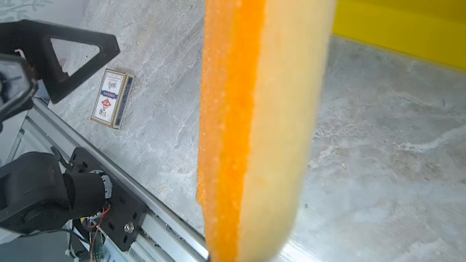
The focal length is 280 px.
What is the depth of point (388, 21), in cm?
29.6
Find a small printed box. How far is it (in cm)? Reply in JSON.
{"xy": [113, 98], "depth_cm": 46.9}
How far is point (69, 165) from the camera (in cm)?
49.7
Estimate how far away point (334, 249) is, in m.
0.287
